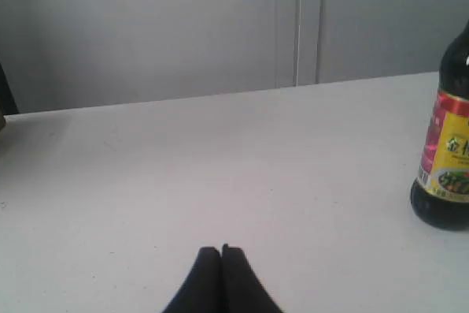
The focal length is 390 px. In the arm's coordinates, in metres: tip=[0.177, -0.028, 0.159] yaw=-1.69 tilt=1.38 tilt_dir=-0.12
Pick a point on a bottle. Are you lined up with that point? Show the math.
Bottle: at (446, 150)
Where the gripper would land if lowered vertically: below the picture
Offset right in the picture ≈ 0.192 m
Offset up in the picture ≈ 0.207 m
Picture right, in the arm's axes = (cos(yaw), sin(yaw)) = (cos(-1.69), sin(-1.69)) = (-0.119, -0.993)
Picture up, in the arm's axes = (-sin(yaw), cos(yaw)) = (0.993, -0.119)
Move = offset right · picture right + offset up · picture up = 0.192 · (-0.119, -0.993) + 0.207 · (0.993, -0.119) = (0.183, -0.215) m
New position = tip + move = (0.177, -0.028) + (0.183, -0.215) = (0.360, -0.243) m
Length of the move = √(0.183² + (-0.215)²) = 0.282 m
Lined up (within 0.02 m)? 0.282 ≥ 0.02, so no
